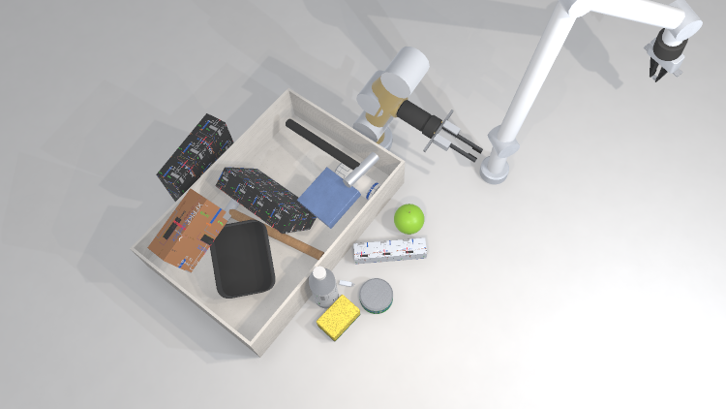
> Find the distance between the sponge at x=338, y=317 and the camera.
Approx. 1.48 meters
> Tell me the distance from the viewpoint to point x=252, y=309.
Approx. 1.53 meters
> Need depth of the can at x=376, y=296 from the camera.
Approx. 1.50 meters
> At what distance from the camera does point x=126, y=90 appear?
Approx. 1.86 meters
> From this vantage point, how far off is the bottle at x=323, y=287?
Approx. 1.41 meters
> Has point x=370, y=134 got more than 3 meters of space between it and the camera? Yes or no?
No
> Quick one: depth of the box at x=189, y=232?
Approx. 1.42 meters
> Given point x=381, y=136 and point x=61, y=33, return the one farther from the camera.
Point x=61, y=33
